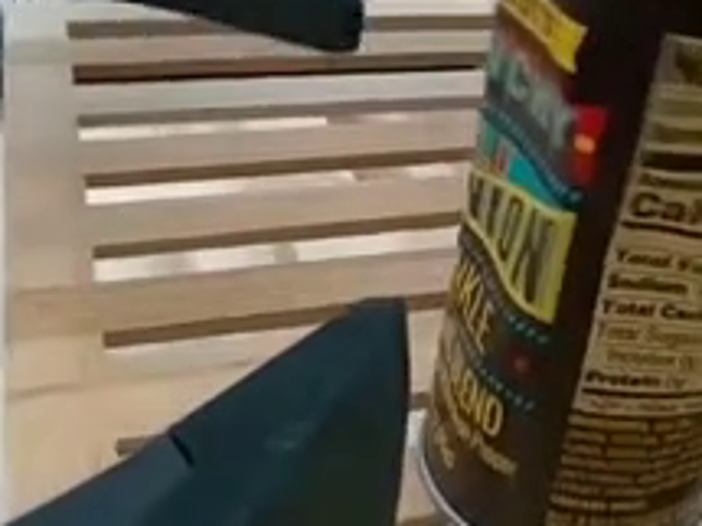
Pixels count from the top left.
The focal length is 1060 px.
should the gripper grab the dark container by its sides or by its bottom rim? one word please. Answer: sides
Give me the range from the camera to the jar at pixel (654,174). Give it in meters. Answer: 0.121 metres
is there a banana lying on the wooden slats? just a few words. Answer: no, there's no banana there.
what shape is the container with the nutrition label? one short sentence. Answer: it's a cylinder.
